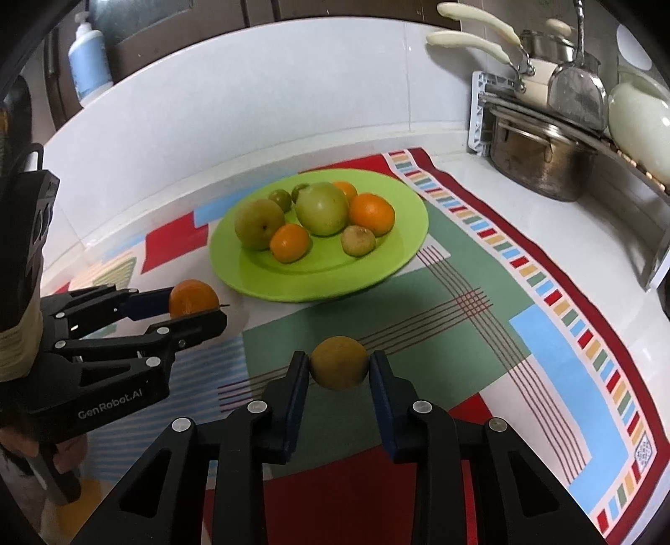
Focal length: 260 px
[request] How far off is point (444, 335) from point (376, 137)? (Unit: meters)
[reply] 0.317
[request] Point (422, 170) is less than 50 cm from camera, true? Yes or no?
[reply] Yes.
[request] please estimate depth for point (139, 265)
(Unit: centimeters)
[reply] 27.1
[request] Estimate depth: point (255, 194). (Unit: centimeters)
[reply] 30.0
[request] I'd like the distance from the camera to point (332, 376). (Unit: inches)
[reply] 4.3
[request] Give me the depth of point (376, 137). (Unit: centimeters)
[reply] 34.4
